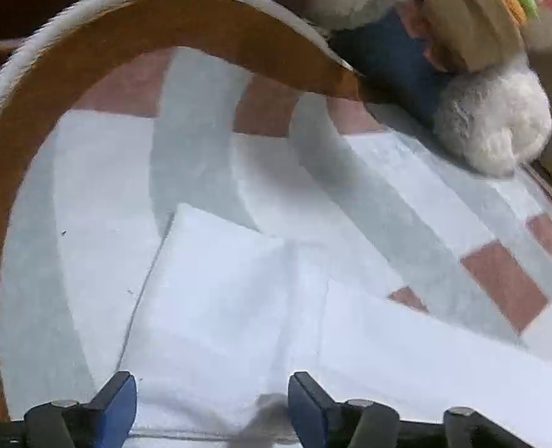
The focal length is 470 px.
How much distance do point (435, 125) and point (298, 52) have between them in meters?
0.193

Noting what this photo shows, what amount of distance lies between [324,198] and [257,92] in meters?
0.081

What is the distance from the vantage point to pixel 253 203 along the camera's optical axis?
0.910 feet

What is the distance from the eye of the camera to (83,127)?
7.50 inches

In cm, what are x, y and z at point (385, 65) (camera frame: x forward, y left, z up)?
(43.6, -11.0, 15.6)

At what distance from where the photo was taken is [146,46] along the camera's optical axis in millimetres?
200

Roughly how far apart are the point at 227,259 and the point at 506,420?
0.184 m

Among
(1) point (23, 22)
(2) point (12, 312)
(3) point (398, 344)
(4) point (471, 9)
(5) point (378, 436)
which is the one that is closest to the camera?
(5) point (378, 436)

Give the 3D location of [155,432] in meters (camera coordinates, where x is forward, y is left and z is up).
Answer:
(0.164, 0.045, -0.080)

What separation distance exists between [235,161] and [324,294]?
97 mm

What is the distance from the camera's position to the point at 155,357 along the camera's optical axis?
18.6 centimetres

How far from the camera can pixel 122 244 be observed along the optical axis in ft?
0.686

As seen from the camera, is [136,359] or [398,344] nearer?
[136,359]

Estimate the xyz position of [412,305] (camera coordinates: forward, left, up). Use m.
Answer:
(0.267, -0.081, -0.046)

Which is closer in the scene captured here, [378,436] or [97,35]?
[378,436]

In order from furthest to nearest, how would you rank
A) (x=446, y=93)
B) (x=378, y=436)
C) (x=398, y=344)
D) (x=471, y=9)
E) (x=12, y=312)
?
(x=446, y=93) > (x=471, y=9) > (x=398, y=344) > (x=12, y=312) > (x=378, y=436)

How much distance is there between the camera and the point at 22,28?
0.658ft

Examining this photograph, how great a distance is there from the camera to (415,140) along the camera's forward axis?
42.7 centimetres

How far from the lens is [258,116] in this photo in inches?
11.72

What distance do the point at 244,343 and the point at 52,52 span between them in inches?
5.95

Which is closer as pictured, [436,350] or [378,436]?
[378,436]

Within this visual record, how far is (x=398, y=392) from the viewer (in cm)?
22.0

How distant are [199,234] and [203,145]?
2.10 inches
